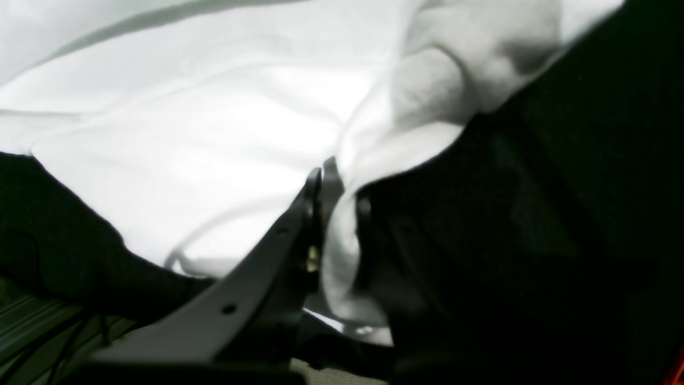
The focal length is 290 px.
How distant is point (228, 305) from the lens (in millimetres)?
58

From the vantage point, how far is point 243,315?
5.5 centimetres

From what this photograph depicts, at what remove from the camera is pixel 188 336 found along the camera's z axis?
0.049 metres

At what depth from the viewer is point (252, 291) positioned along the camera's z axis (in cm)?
6.1
